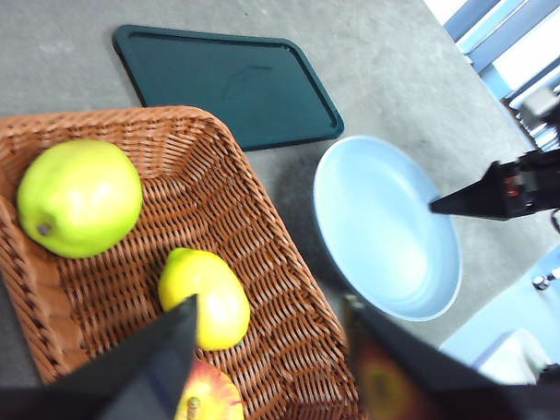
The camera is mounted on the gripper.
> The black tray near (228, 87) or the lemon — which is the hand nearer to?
The lemon.
